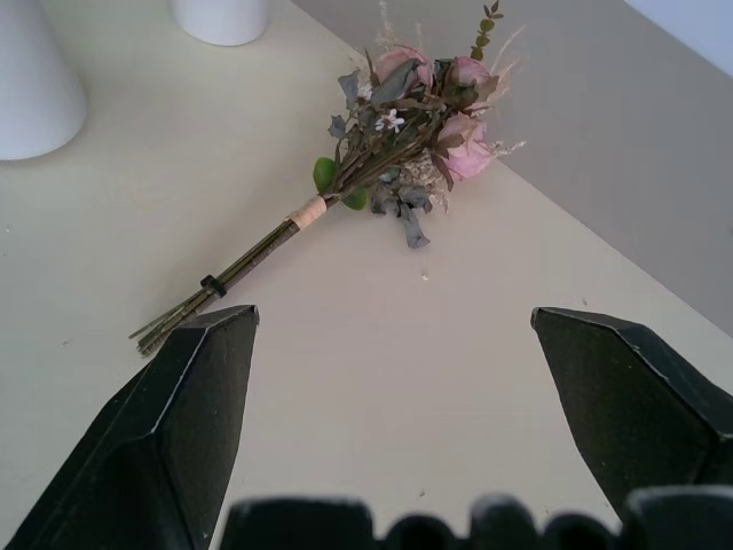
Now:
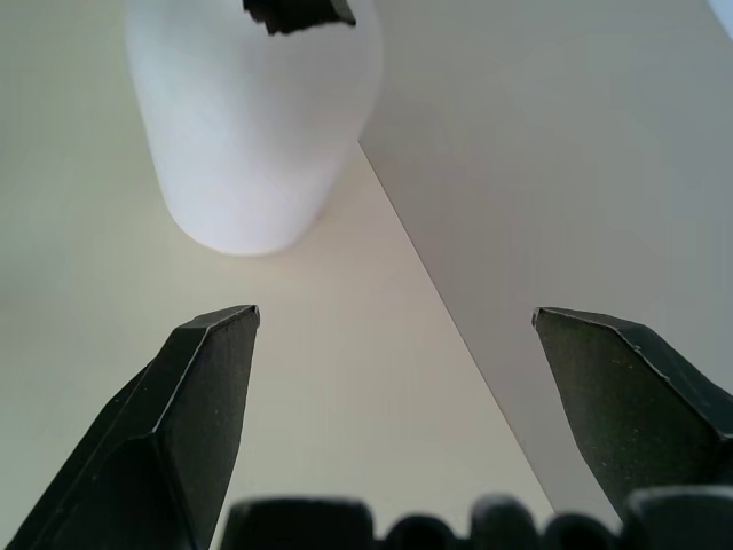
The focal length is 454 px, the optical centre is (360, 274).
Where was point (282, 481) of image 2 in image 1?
[301, 141]
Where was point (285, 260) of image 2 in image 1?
[250, 46]
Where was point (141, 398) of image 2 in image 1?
on the gripper
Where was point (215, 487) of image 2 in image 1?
on the gripper
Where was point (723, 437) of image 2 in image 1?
on the gripper
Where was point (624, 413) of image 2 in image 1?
on the gripper
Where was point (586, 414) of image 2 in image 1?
on the gripper
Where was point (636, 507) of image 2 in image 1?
on the gripper
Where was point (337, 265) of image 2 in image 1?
[282, 45]
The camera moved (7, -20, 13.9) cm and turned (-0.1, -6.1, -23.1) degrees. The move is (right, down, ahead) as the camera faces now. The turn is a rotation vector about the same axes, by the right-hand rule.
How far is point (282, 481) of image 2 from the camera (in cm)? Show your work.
In image 1: (301, 141)
Lens distortion: small
With the camera's turn undone = (301, 141) rotated by (0.1, 6.1, 23.1) degrees = (405, 138)
Parallax in y = 138 - 481 = -343 px
Pixels from centre = 138 - 274 = -136 px
Depth = (focal length * move down - pixels from centre * move ahead) / parallax = (454 * (-20) - (-136) * 13.9) / (-343) = (-9080 - (-1890.4)) / (-343) = -7189.6 / (-343) = 21.0 cm
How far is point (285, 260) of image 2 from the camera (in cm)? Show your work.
In image 1: (250, 46)
Lens distortion: small
With the camera's turn undone = (250, 46) rotated by (0.1, 6.1, 23.1) degrees = (396, 32)
Parallax in y = 32 - 260 = -228 px
Pixels from centre = 32 - 274 = -242 px
Depth = (focal length * move down - pixels from centre * move ahead) / parallax = (454 * (-20) - (-242) * 13.9) / (-228) = (-9080 - (-3363.8)) / (-228) = -5716.2 / (-228) = 25.1 cm
